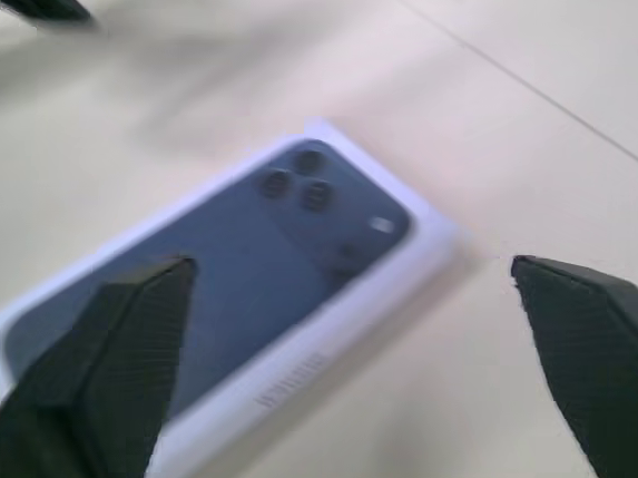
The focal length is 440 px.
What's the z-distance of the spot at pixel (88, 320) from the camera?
0.066 meters
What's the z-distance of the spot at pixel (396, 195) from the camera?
0.213 meters
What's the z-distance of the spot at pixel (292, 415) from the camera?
0.166 meters
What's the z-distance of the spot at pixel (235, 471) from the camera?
0.159 meters
